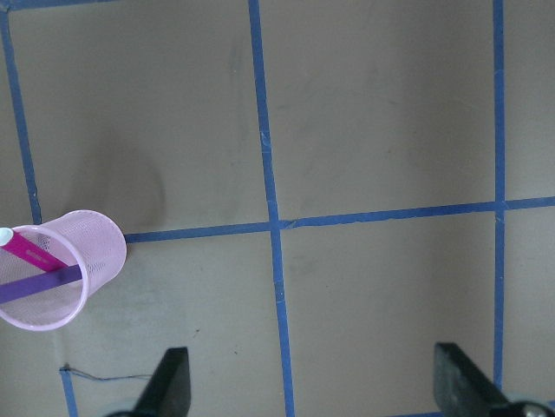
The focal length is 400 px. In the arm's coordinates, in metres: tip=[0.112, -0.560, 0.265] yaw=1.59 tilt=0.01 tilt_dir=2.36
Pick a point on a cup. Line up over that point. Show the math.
Cup: at (91, 253)
Going straight down, the gripper lands at: (289, 236)
Offset right in the image ≈ -0.176 m
Offset up in the image ≈ 0.002 m
Image right, in the arm's axes = (cos(yaw), sin(yaw)) = (cos(1.59), sin(1.59)) = (-0.019, 1.000)
Image up, in the arm's axes = (-sin(yaw), cos(yaw)) = (-1.000, -0.019)
Move = offset right × image right + offset up × image up = -0.176 × (-0.019, 1.000) + 0.002 × (-1.000, -0.019) = (0.001, -0.176) m
New position = tip + move = (0.112, -0.560) + (0.001, -0.176) = (0.113, -0.736) m
Length of the move = √(0.001² + (-0.176)²) = 0.176 m
Lined up to begin with (within 0.02 m)? 0.176 ≥ 0.02, so no
